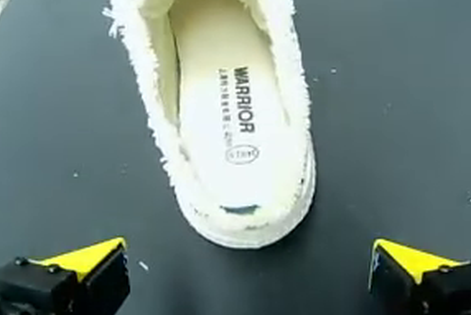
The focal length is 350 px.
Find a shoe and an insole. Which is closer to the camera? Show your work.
Shoe: pixel (228, 53), depth: about 21.6 cm
Insole: pixel (234, 145), depth: about 18.9 cm
Compare the depths: 18.9 < 21.6
Closer: insole
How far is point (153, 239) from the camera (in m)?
0.185
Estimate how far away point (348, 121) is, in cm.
21.5
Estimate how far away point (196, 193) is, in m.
0.150
